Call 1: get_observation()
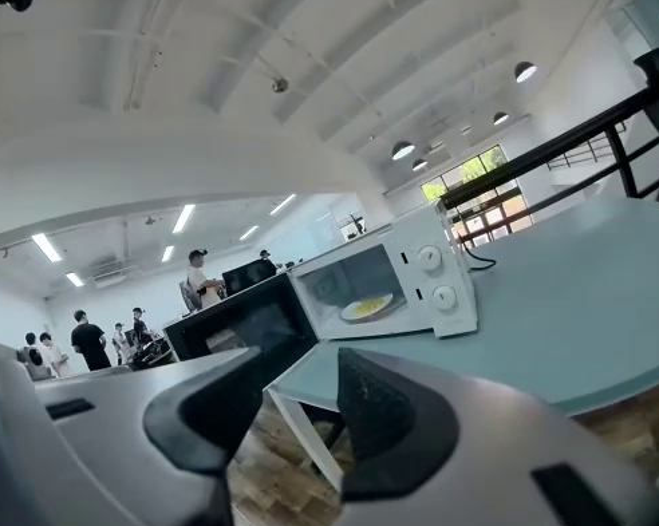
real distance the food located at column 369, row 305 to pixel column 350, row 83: 4.2 meters.
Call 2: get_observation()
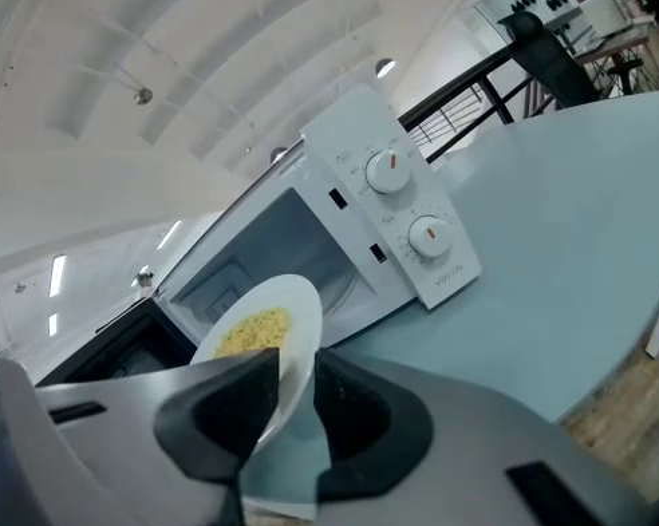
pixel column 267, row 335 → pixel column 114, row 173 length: 3.3 meters.
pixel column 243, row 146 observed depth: 4.1 meters.
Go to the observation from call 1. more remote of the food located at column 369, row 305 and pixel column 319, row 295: Pixel column 319, row 295.
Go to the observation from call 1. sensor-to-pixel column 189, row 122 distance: 2.0 meters.
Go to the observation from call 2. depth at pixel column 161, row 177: 2.4 meters.
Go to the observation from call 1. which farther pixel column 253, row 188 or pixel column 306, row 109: Pixel column 306, row 109.
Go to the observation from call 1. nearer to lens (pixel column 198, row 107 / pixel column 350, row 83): Pixel column 198, row 107.
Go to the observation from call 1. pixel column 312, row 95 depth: 2.9 meters.
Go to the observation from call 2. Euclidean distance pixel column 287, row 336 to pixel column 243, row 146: 5.3 meters.
